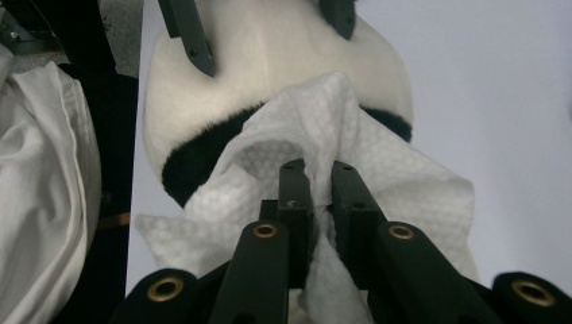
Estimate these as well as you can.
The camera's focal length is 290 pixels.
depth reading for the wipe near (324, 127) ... 3.8 in
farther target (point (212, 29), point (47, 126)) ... point (47, 126)
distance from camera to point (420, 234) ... 2.7 in
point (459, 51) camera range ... 11.4 in
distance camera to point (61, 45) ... 17.4 in
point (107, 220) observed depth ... 11.7 in
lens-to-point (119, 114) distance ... 13.1 in
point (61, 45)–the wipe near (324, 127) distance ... 20.6 in
